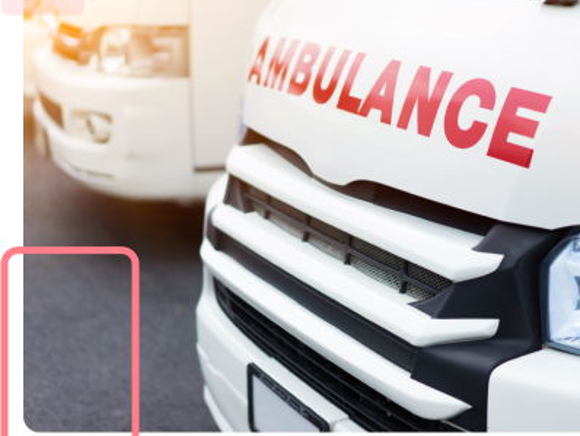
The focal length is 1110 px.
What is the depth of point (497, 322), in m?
2.472
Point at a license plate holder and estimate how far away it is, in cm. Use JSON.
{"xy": [277, 407], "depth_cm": 299.0}
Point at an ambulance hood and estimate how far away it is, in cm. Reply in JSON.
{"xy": [462, 96], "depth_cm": 257.3}
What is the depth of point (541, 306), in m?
2.475
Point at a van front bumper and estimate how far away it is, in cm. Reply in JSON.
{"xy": [507, 401], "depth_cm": 241.6}
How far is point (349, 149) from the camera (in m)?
2.797
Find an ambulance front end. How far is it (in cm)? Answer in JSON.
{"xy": [442, 194], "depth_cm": 256.1}
